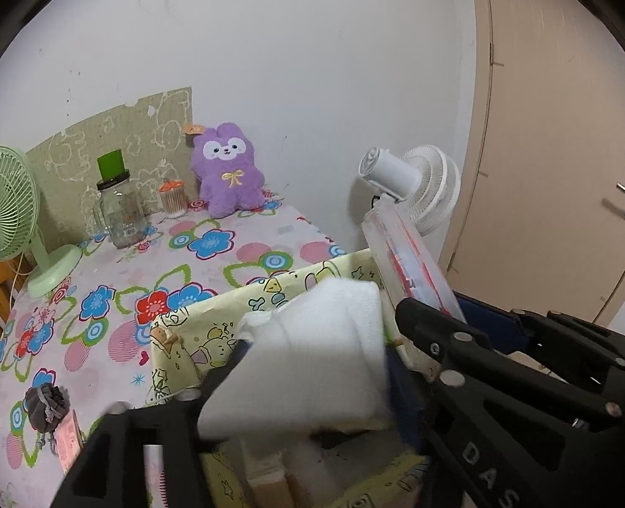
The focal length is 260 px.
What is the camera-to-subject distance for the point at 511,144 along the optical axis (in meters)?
0.703

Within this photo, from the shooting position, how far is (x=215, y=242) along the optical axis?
409 mm

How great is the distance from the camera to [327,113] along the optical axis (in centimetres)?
62.9

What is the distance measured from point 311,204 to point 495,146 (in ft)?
2.586

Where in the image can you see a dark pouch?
[46,405]

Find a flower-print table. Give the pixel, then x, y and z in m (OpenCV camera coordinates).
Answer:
[144, 279], at (-0.254, 0.033, 0.328)

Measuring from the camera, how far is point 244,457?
13.6 centimetres

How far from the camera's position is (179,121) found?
0.466 metres

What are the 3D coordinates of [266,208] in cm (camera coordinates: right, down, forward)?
(-9.3, -9.4, 51.4)

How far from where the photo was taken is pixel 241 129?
551 millimetres

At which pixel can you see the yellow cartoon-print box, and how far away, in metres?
(194, 321), 0.154 metres

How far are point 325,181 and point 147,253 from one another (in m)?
0.525

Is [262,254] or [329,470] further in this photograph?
[262,254]

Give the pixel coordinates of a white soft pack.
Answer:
(311, 363)

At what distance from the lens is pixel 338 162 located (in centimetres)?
72.9

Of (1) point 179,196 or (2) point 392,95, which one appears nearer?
(1) point 179,196

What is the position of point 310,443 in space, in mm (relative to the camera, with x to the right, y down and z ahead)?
(-2, 141, 155)

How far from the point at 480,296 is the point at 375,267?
1114 millimetres

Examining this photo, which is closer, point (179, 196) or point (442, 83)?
point (179, 196)

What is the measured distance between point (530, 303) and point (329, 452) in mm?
1077

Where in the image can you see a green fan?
[2,212]

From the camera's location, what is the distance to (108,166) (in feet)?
1.093

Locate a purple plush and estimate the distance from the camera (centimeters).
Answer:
(228,170), 46.8 centimeters
